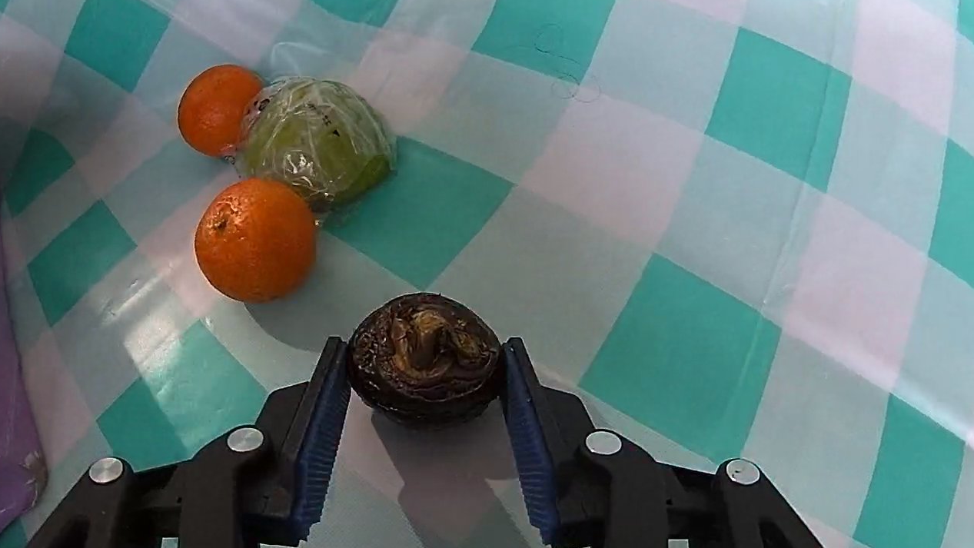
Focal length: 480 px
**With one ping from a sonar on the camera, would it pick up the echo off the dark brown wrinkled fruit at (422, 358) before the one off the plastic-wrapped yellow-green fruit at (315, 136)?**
yes

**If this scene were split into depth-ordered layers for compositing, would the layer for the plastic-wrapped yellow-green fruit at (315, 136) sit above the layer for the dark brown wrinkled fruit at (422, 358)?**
no

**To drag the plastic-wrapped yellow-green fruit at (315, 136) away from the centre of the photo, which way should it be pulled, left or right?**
left

